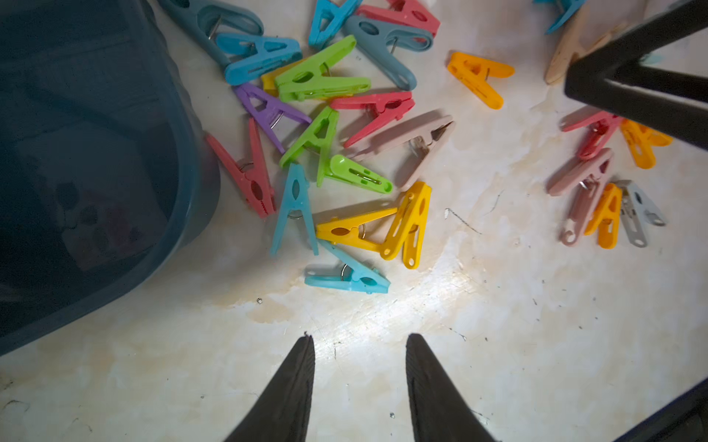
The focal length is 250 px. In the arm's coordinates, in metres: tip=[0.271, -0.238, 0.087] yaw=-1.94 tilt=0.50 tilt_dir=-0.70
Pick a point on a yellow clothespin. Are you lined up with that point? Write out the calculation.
Yellow clothespin: at (606, 215)
Where the gripper would land: (335, 292)
Offset right in the image: about 0.220 m
Offset up in the image: about 0.049 m
Image right, in the arm's axes = (cos(yaw), sin(yaw)) = (cos(-1.94), sin(-1.94)) = (-0.361, -0.933)
Image up, in the arm's axes = (-sin(yaw), cos(yaw)) = (0.933, -0.361)
Move = offset right * image right + offset up * image up = 0.220 * (-0.361, -0.933) + 0.049 * (0.933, -0.361) = (-0.034, -0.223) m
Goal = tip + move = (0.271, -0.238) + (-0.034, -0.223) = (0.237, -0.461) m
Distance to move = sqrt((-0.034)^2 + (-0.223)^2) = 0.226 m
Lined up (within 0.02 m)? 0.226 >= 0.02, so no
